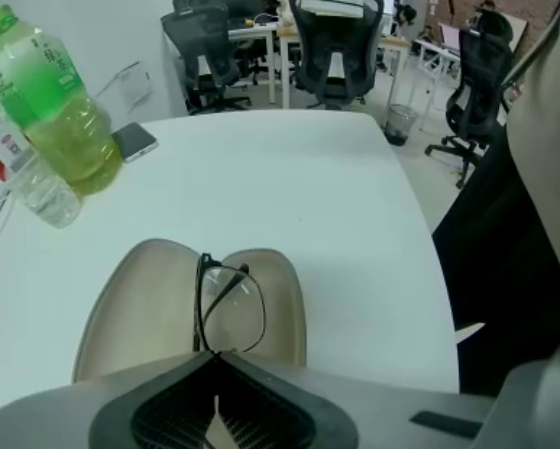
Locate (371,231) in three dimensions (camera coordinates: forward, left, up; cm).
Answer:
(23.5, -9.6, -0.6)

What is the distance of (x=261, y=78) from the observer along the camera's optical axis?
8.692 ft

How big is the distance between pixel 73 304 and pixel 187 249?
15.4cm

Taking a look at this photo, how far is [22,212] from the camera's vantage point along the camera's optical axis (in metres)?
0.229

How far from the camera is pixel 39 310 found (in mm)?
139

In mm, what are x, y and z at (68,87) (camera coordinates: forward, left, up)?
(168, 246, 187)

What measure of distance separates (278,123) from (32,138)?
0.370 meters

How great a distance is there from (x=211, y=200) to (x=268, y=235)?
8.4 cm

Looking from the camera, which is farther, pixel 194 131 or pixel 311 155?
pixel 194 131

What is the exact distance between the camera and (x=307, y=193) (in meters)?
0.264

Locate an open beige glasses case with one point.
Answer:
[132, 325]

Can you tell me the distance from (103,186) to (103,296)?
0.243m

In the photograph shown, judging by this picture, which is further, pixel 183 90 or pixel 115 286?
pixel 183 90

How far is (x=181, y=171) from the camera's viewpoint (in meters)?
0.286

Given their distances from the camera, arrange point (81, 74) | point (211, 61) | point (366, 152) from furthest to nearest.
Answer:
point (211, 61) → point (81, 74) → point (366, 152)

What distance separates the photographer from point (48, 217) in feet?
0.621

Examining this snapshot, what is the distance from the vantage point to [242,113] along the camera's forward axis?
39.5 centimetres

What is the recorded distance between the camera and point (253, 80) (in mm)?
2579
